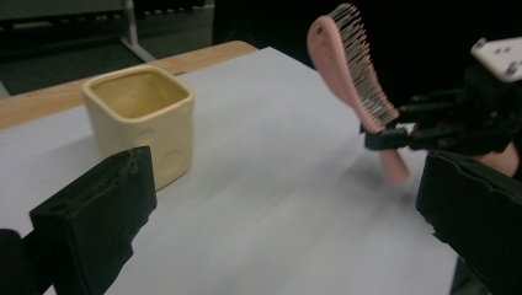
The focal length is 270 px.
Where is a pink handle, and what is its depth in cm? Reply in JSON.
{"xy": [395, 169], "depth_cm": 31.0}
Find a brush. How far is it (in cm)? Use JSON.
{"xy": [337, 46], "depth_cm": 20.8}
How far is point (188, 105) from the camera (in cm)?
25.9
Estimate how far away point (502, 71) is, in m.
0.222
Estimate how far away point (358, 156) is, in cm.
42.1
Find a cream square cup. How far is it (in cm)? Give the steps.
Position in the image: (138, 100)
Endpoints: (131, 68), (163, 187)
Size in pixels = sqrt((163 - 131)^2 + (187 - 68)^2) = 123 px
Physical size: about 13.1 cm
Depth = focal length * physical size / size in pixels = 270 * 13.1 / 123 = 28.8 cm
